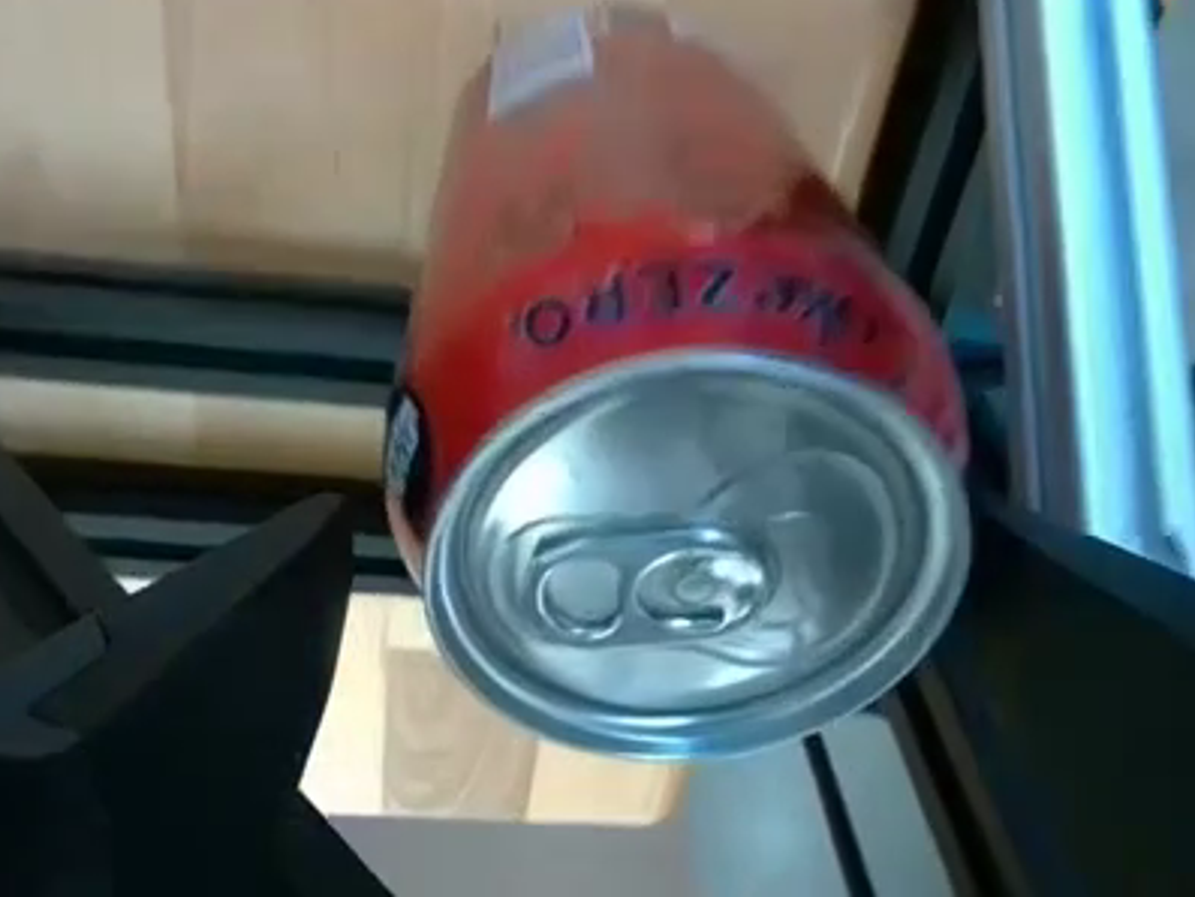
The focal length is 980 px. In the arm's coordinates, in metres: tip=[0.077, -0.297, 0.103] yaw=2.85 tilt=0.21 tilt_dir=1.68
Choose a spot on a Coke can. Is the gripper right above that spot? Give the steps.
Coke can: pixel (675, 428)
Spot straight below the gripper: (643, 534)
Error right in the image ≈ -0.001 m
Error up in the image ≈ 0.026 m
Image right, in the arm's axes = (cos(yaw), sin(yaw)) = (cos(2.85), sin(2.85)) = (-0.958, 0.287)
Image up, in the arm's axes = (-sin(yaw), cos(yaw)) = (-0.287, -0.958)
Move = error right × image right + error up × image up = -0.001 × (-0.958, 0.287) + 0.026 × (-0.287, -0.958) = (-0.007, -0.025) m
New position = tip + move = (0.077, -0.297) + (-0.007, -0.025) = (0.070, -0.322) m
Length of the move = √((-0.007)² + (-0.025)²) = 0.026 m
Lined up (within 0.02 m)? 0.026 ≥ 0.02, so no
